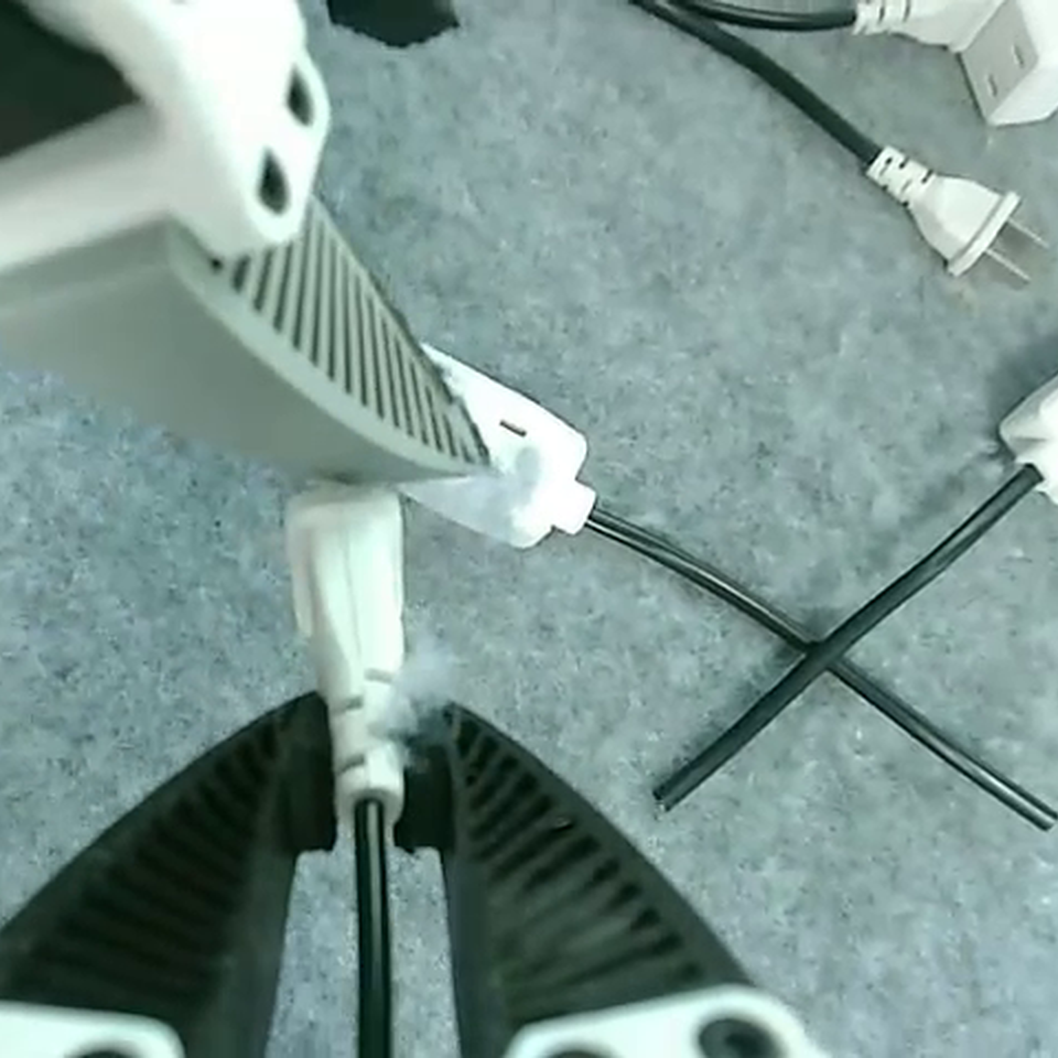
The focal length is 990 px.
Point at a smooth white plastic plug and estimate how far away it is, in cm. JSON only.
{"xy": [532, 494], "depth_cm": 22.1}
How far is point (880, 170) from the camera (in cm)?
27.2
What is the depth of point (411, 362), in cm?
11.3
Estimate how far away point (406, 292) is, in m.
0.247
